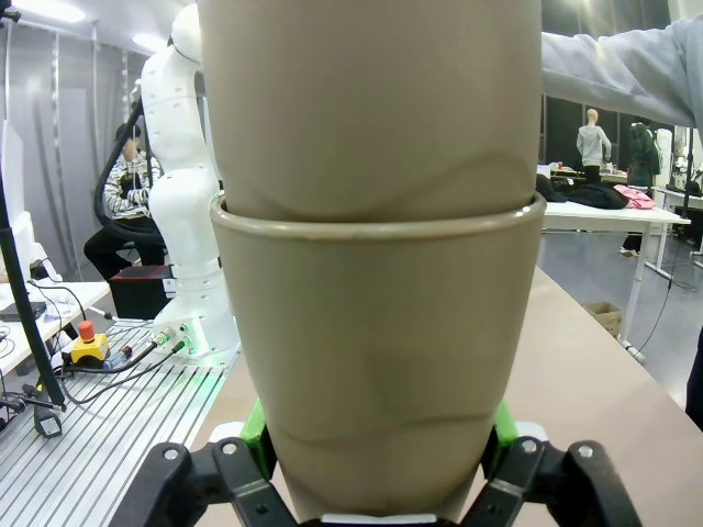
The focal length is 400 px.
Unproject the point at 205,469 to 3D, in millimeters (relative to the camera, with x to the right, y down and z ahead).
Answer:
(-37, 48, 88)

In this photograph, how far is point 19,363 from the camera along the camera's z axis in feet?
2.113

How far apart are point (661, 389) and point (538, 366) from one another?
0.190m

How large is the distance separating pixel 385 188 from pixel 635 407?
0.507 metres

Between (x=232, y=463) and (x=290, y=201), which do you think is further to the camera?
(x=232, y=463)

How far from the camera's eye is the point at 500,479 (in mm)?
82

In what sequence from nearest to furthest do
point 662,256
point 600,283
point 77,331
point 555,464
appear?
point 555,464
point 77,331
point 600,283
point 662,256

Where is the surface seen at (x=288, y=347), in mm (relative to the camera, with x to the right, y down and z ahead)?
(-13, 14, 78)

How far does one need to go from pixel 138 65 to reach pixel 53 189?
6.648 feet

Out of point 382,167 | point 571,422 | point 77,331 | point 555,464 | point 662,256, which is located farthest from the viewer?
point 662,256

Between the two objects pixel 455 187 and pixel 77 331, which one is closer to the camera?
pixel 455 187

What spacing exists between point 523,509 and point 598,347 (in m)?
0.345

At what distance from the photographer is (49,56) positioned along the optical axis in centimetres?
240.1

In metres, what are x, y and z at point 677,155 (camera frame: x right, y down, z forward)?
(5.963, -2.267, 5.164)

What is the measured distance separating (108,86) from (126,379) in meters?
4.286

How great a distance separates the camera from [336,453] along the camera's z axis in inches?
3.54

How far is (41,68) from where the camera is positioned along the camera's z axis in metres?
2.344

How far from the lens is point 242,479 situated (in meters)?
0.085

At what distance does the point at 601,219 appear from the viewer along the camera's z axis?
1.588 metres

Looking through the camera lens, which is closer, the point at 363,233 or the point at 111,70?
the point at 363,233

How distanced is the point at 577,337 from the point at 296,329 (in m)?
0.618

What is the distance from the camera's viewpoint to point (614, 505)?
6.2 cm

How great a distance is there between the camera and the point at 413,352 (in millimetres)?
74
